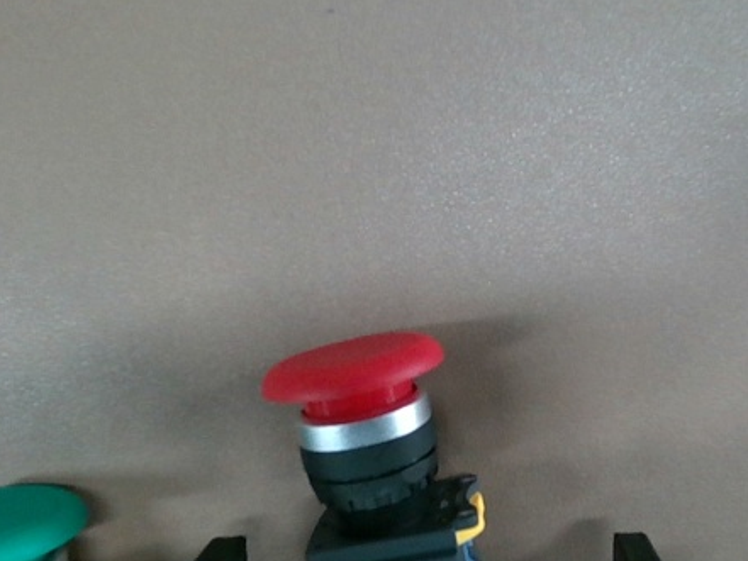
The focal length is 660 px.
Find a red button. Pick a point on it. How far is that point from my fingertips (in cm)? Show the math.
Where the fingertips would meet: pixel (430, 550), depth ~ 16.4 cm
Red button: pixel (355, 380), depth ~ 13.6 cm
Forward = object depth - fingertip depth = 13.6 - 16.4 = -2.8 cm
Right of the fingertips ~ -1.4 cm
Down from the fingertips ~ -4.5 cm
Straight-line distance = sqrt(forward**2 + right**2 + down**2) = sqrt((-2.8)**2 + (-1.4)**2 + (-4.5)**2) = 5.5 cm
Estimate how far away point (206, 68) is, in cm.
15.3
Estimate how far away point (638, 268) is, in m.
0.157
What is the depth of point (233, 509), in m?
0.162
